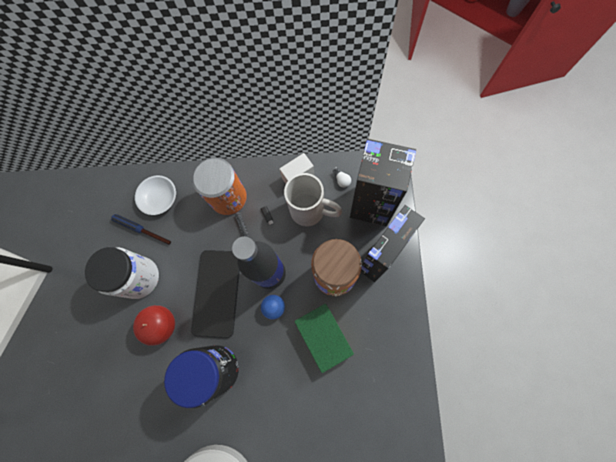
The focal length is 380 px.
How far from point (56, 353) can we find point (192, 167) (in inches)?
16.88

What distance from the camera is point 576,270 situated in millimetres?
1352

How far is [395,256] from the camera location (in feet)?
1.773

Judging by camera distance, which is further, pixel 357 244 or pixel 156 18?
pixel 156 18

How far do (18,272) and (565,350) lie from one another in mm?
1578

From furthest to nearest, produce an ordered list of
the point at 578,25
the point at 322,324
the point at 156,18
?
the point at 578,25 → the point at 156,18 → the point at 322,324

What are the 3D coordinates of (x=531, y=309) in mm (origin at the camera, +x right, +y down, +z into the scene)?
(788, 278, 1326)

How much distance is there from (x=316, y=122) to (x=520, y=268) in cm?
89.9

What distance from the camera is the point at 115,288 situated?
606 millimetres

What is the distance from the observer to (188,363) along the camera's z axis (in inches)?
21.69

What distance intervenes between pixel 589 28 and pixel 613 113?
415 millimetres

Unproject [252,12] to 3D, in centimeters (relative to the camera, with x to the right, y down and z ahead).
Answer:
(-12.5, -48.7, 84.0)

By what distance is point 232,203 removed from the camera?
69.5cm

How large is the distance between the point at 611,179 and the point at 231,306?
152.9 cm

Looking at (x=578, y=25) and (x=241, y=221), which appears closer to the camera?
(x=241, y=221)

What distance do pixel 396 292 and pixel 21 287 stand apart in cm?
70.5

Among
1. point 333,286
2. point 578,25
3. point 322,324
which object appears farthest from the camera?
point 578,25

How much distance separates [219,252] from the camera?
0.718 m

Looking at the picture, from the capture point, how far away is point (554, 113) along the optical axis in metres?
1.511

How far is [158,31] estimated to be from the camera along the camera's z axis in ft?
2.886

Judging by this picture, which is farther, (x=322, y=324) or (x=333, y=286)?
(x=322, y=324)

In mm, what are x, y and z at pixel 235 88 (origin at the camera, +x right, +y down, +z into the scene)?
(-212, -415, 1099)

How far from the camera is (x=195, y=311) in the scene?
693 mm
